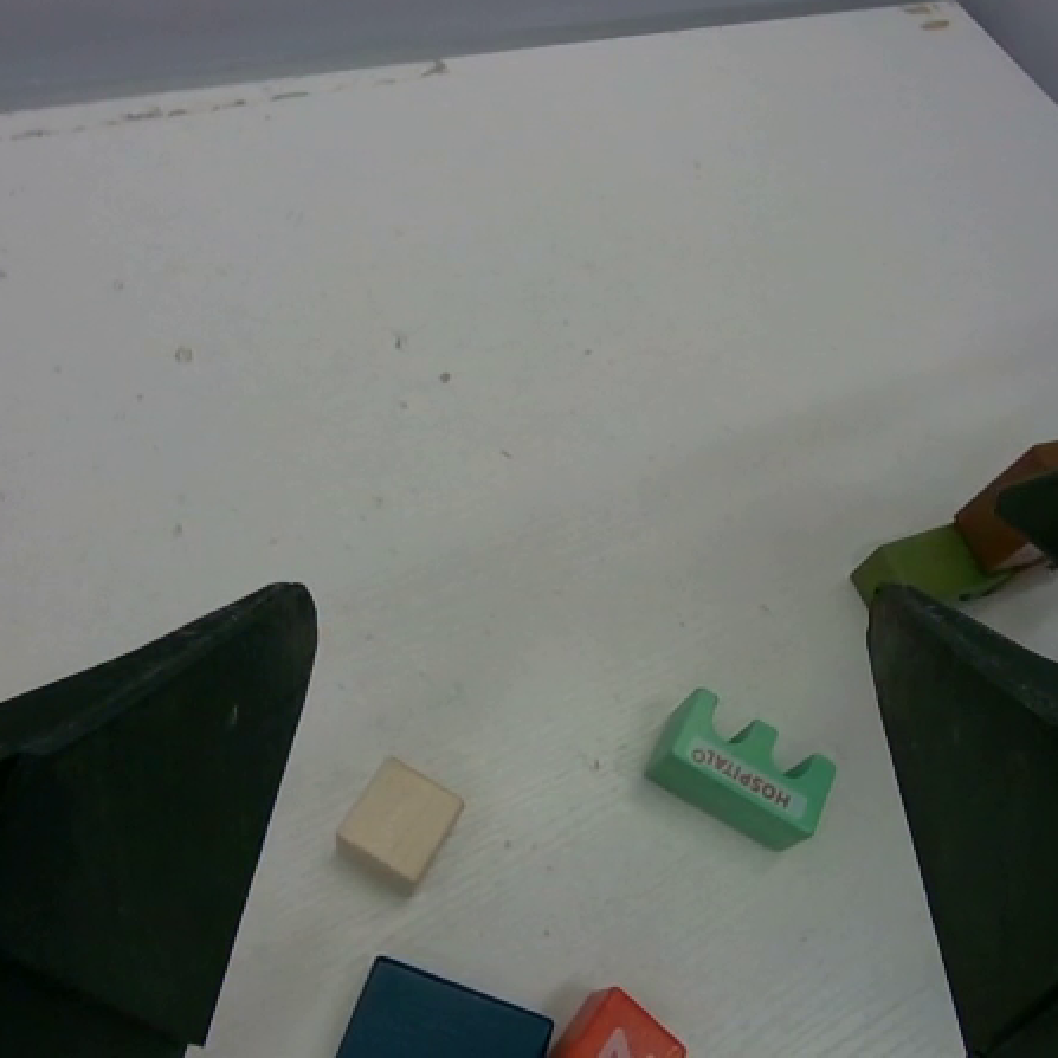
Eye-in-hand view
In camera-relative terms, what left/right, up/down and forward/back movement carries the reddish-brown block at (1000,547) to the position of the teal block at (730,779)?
left: 4.8 inches / down: 3.1 inches / back: 2.5 inches
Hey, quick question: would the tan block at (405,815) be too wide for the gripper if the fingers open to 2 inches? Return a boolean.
false
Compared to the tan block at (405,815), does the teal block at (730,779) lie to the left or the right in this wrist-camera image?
right
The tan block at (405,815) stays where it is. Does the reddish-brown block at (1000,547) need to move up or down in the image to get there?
down
